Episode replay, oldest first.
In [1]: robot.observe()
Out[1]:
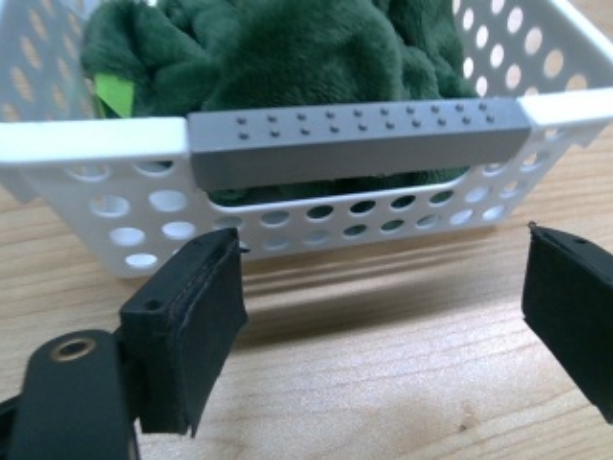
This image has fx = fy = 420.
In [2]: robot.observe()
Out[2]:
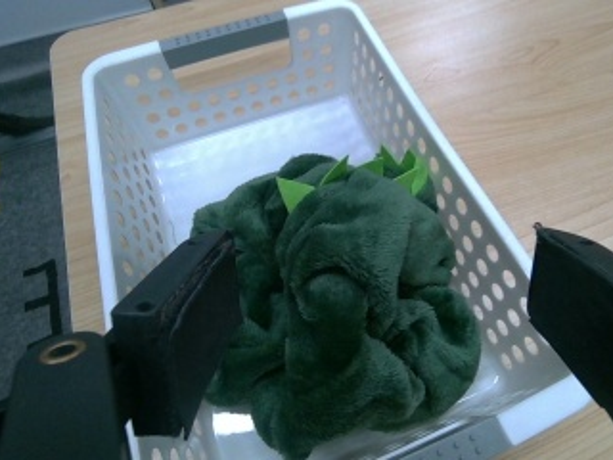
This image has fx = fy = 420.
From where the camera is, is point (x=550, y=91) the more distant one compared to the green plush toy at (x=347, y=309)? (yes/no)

yes

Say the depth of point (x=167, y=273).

7.9 centimeters

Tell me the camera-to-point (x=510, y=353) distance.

19.8 centimeters

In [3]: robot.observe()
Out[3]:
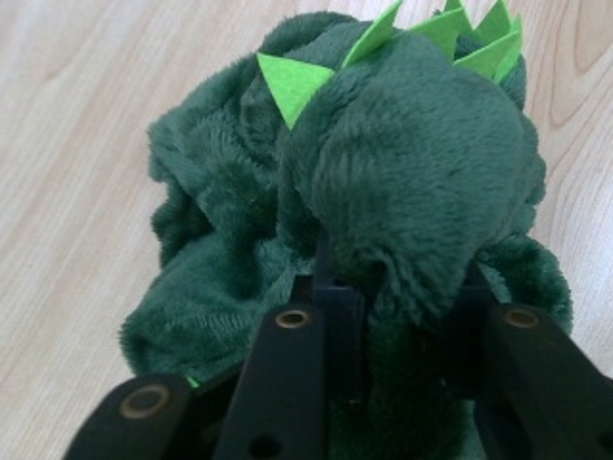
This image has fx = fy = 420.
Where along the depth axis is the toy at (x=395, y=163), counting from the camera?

7.5 centimeters

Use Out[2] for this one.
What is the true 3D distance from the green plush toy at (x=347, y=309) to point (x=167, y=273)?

7.8 centimeters

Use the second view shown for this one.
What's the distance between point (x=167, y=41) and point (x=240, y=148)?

8.2 centimeters

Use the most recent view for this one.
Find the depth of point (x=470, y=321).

7.6 centimeters

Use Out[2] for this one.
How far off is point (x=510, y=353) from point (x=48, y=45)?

148.0 centimeters

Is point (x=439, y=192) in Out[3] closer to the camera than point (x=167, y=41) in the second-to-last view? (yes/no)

yes

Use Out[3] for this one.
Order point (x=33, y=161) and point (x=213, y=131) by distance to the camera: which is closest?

point (x=213, y=131)

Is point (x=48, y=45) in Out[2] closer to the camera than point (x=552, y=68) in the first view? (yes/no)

no

